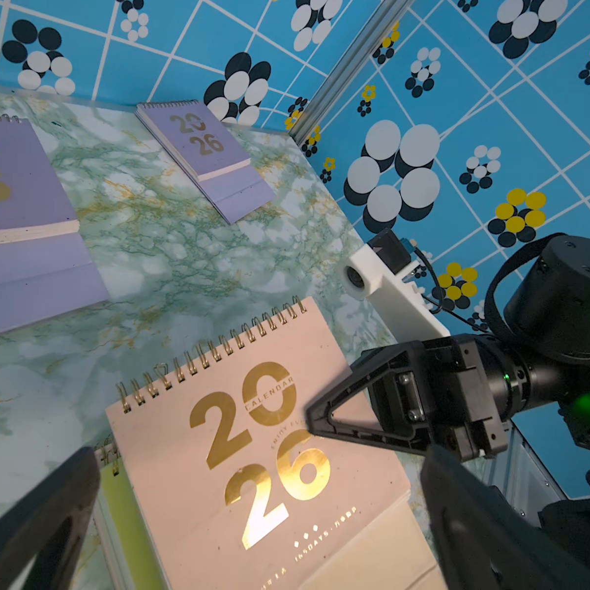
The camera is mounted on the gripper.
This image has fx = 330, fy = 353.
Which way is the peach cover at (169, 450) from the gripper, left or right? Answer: Left, I think.
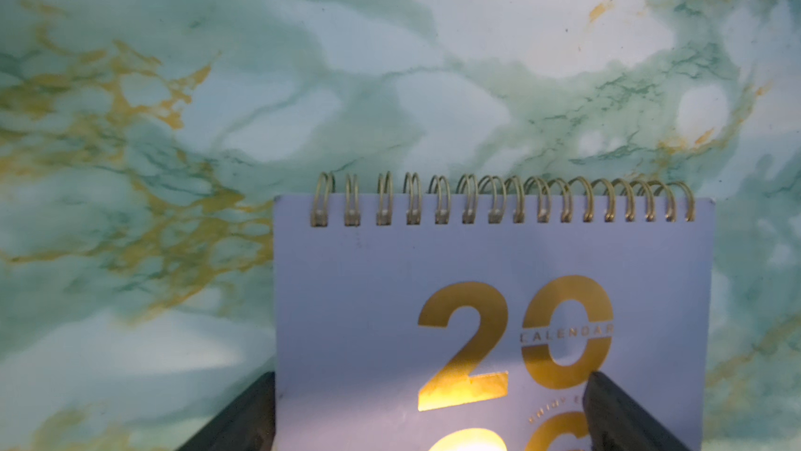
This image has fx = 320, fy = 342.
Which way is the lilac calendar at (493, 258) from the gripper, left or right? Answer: Right, I think.
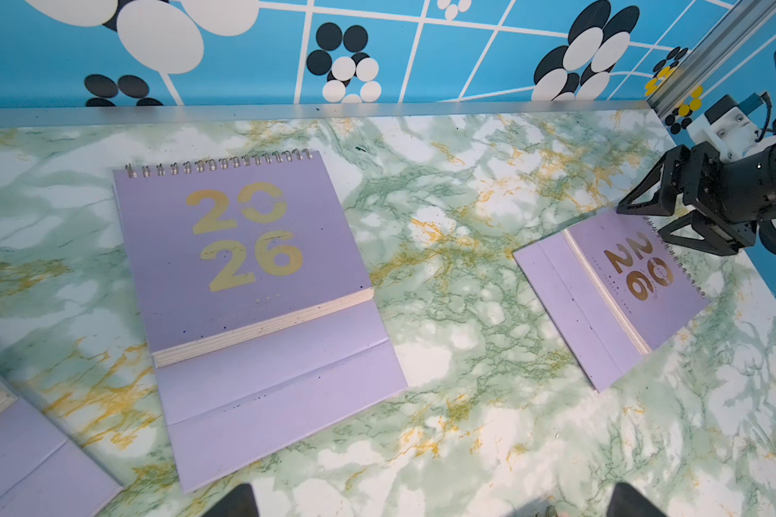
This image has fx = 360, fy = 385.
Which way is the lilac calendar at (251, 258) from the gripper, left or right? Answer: Left, I think.
